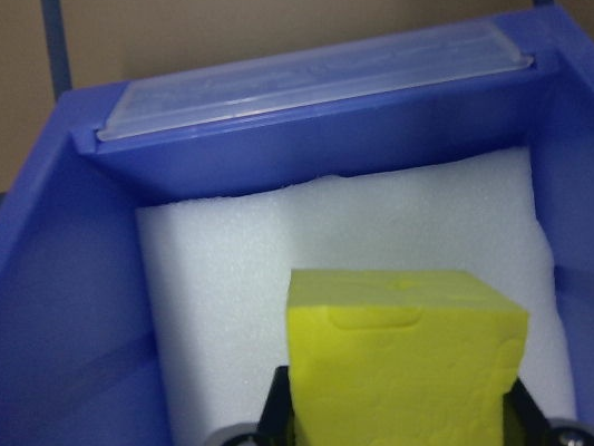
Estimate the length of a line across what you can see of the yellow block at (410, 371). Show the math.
Actual span ≈ 5.8 cm
Endpoints: (289, 371), (517, 371)
Span in pixels = 517 - 289 = 228 px
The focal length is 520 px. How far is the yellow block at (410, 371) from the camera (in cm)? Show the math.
Depth = focal length * actual span / span in pixels = 520 * 5.8 / 228 = 13.2 cm
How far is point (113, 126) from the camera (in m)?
0.191
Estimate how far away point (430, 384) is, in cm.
12.9
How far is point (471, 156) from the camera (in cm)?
22.8
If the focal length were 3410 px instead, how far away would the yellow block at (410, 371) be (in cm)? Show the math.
Depth = focal length * actual span / span in pixels = 3410 * 5.8 / 228 = 86.7 cm
